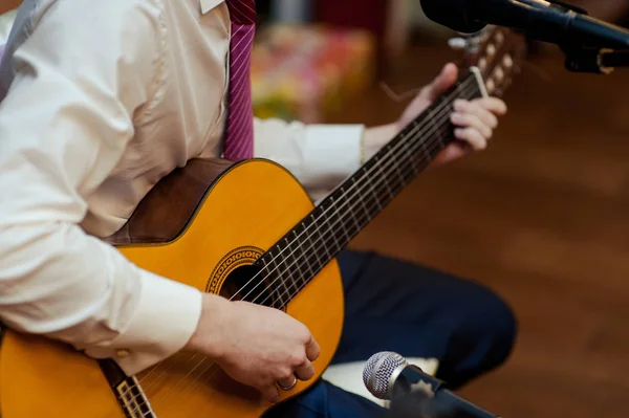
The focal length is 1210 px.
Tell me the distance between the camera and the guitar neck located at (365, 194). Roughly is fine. 1.7 m
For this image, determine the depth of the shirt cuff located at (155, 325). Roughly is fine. 1.4 m
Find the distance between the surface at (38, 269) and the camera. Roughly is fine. 1.3 m
